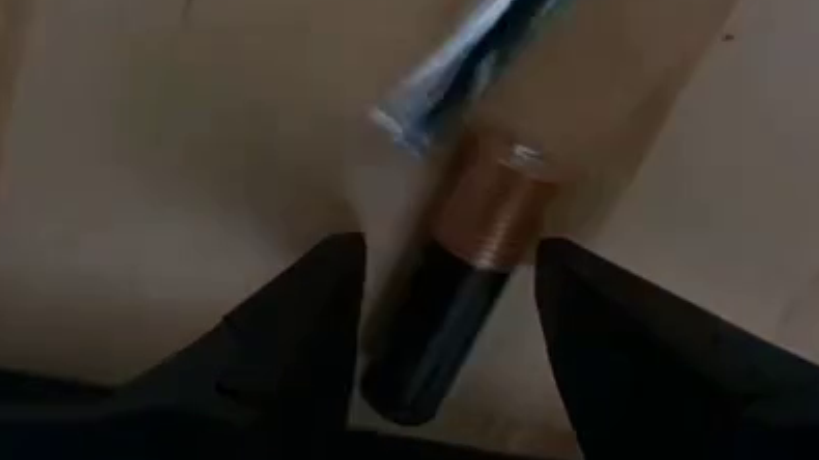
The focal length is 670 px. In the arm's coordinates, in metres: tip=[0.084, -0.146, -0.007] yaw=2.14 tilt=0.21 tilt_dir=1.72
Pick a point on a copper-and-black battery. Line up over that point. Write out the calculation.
Copper-and-black battery: pixel (453, 284)
Going straight down, the gripper lands at: (444, 265)
Gap right in the image: about 0.000 m
Gap up in the image: about -0.001 m
Image right, in the arm's axes = (cos(yaw), sin(yaw)) = (cos(2.14), sin(2.14)) = (-0.539, 0.842)
Image up, in the arm's axes = (-sin(yaw), cos(yaw)) = (-0.842, -0.539)
Move = gap right * image right + gap up * image up = 0.000 * (-0.539, 0.842) + (-0.001) * (-0.842, -0.539) = (0.001, 0.001) m
Goal = tip + move = (0.084, -0.146) + (0.001, 0.001) = (0.085, -0.145) m
Length of the move = sqrt(0.001^2 + 0.001^2) = 0.001 m
Lined up to begin with (within 0.02 m)? 0.001 < 0.02, so yes
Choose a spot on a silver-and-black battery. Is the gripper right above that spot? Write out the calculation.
Silver-and-black battery: pixel (513, 5)
Going straight down, the gripper lands at: (444, 265)
Gap right in the image: about 0.007 m
Gap up in the image: about 0.043 m
Image right, in the arm's axes = (cos(yaw), sin(yaw)) = (cos(2.14), sin(2.14)) = (-0.539, 0.842)
Image up, in the arm's axes = (-sin(yaw), cos(yaw)) = (-0.842, -0.539)
Move = gap right * image right + gap up * image up = 0.007 * (-0.539, 0.842) + 0.043 * (-0.842, -0.539) = (-0.040, -0.017) m
Goal = tip + move = (0.084, -0.146) + (-0.040, -0.017) = (0.044, -0.163) m
Length of the move = sqrt((-0.040)^2 + (-0.017)^2) = 0.043 m
Lined up (within 0.02 m)? 0.043 >= 0.02, so no
